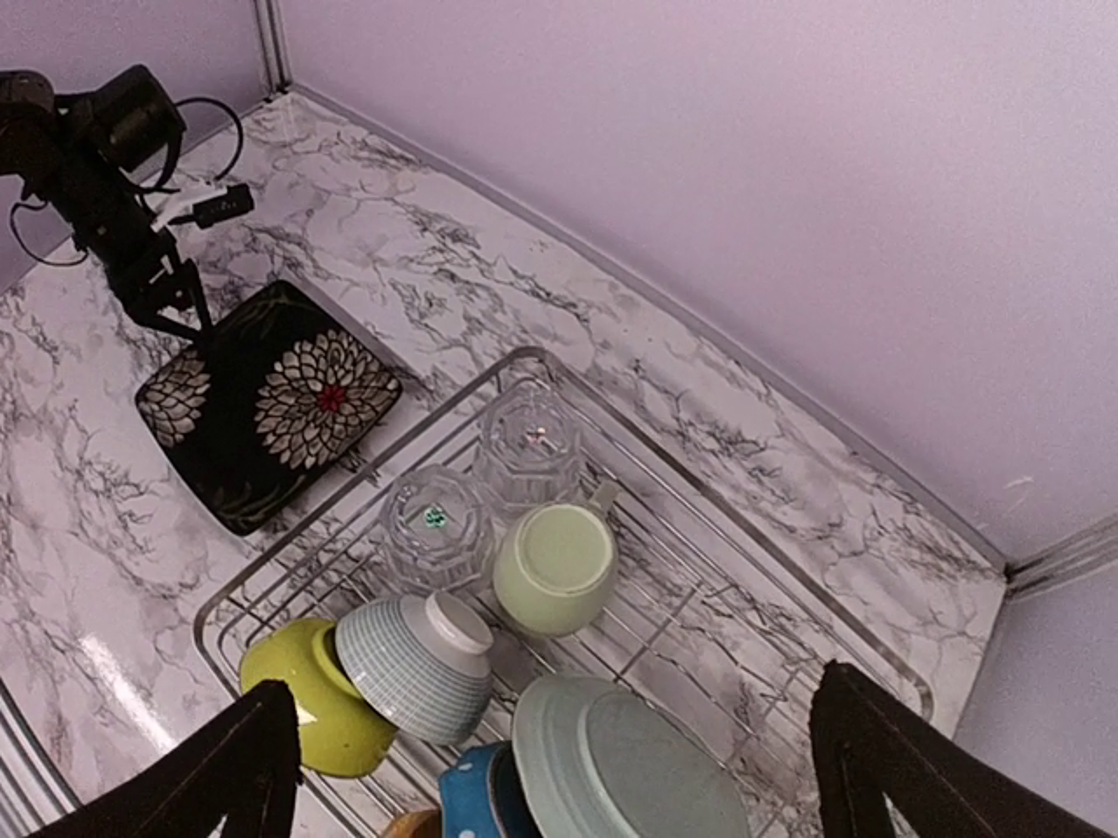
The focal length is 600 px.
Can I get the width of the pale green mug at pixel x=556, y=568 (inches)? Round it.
Around 3 in
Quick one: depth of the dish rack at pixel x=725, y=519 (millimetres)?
Around 497 mm
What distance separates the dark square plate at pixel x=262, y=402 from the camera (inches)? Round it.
Around 19 in
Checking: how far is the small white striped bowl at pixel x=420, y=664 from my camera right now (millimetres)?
Around 313 mm
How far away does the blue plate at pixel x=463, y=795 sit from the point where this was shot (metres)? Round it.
Around 0.25 m
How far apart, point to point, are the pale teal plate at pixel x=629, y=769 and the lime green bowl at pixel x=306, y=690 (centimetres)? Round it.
Around 18 cm
